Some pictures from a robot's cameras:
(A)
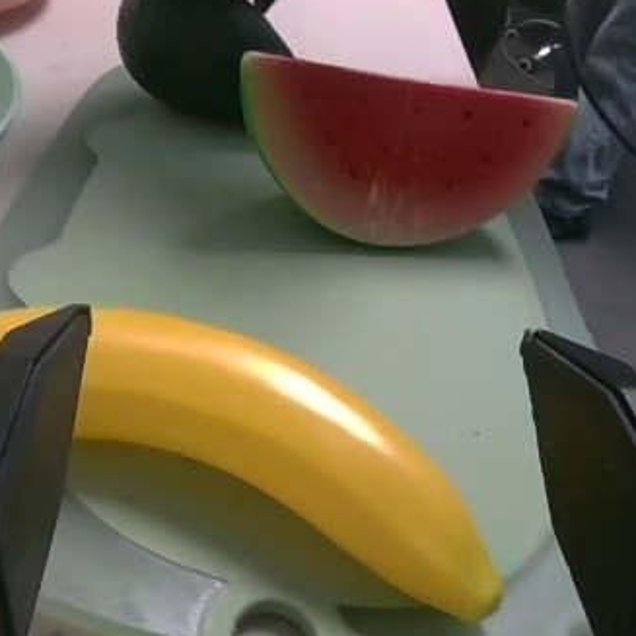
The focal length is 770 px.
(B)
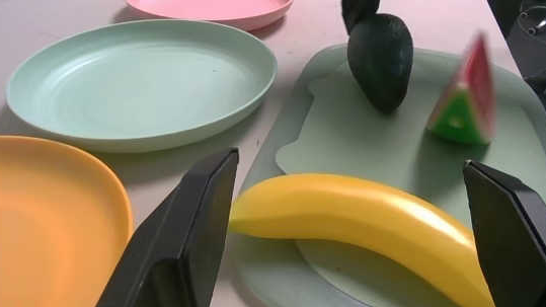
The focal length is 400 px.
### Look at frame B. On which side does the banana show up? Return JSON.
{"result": "right"}

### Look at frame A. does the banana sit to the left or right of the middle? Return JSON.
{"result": "left"}

